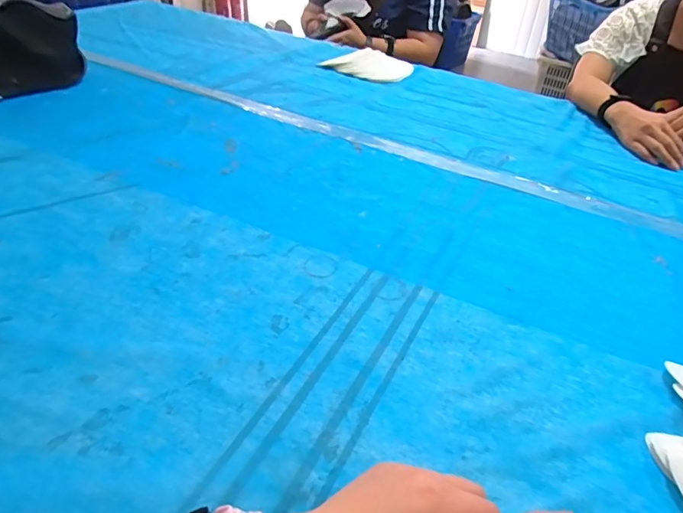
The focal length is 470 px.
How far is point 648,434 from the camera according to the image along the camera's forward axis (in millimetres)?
368

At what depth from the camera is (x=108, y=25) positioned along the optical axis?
46.58 inches

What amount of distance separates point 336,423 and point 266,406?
2.28 inches

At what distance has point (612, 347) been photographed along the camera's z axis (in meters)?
0.44

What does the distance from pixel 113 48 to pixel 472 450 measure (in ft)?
3.57

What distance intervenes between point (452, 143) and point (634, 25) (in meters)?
0.64

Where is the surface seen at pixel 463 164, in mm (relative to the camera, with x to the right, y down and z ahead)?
(191, -144, 728)

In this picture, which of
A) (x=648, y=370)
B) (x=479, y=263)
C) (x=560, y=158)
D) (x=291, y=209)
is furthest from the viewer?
(x=560, y=158)

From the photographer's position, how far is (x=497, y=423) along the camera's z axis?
374mm

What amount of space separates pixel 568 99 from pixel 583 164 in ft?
1.07

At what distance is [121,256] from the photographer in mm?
520

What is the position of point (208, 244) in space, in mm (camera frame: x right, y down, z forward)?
(-146, -13, 540)

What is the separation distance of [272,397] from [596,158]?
26.86 inches

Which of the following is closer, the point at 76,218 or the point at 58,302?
the point at 58,302

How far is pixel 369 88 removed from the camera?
38.40 inches

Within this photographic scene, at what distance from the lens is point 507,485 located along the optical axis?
334 millimetres

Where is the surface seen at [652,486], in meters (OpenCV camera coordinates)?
(0.234, 0.173, 0.337)

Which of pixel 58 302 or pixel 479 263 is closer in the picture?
pixel 58 302

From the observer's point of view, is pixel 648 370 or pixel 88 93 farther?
pixel 88 93

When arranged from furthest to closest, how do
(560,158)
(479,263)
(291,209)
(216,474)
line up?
(560,158), (291,209), (479,263), (216,474)

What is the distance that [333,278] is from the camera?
502 mm

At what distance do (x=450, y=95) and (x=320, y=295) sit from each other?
66.7 centimetres

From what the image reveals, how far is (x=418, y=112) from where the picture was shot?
890 mm
